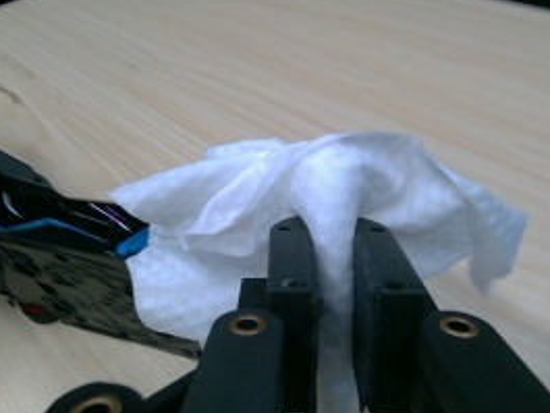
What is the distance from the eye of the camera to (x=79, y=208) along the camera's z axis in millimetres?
164

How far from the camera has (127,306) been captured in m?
0.164

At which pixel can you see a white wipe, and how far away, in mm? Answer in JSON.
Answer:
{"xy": [331, 198], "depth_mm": 95}

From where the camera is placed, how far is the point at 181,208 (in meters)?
0.115

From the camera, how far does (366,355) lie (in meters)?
0.076

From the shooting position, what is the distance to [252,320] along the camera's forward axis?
0.068 meters

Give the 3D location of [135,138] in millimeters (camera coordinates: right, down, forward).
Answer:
(-86, -42, 283)

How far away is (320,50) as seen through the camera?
0.341 metres

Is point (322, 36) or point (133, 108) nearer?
point (133, 108)

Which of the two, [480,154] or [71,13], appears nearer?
[480,154]

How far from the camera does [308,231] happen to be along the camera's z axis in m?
0.094

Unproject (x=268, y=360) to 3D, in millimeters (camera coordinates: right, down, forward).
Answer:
(-1, 20, 59)

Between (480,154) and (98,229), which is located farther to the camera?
(480,154)

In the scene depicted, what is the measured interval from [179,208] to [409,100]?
0.213 meters

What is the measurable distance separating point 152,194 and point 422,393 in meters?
0.074

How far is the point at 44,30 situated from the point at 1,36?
0.132 ft

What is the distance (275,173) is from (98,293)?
3.81 inches

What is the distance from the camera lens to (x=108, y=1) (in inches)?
17.85
